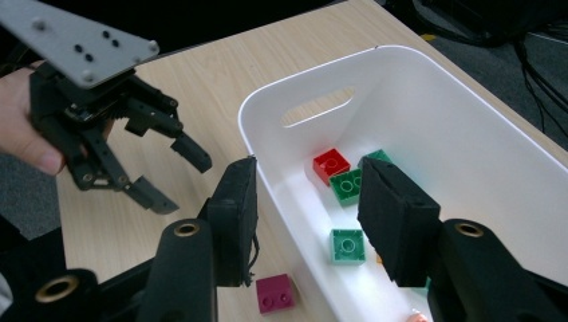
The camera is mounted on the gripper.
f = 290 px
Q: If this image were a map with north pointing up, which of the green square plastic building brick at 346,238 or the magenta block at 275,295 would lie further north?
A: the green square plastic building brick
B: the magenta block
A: A: the green square plastic building brick
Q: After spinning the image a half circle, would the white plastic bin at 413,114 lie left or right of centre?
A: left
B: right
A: A: left
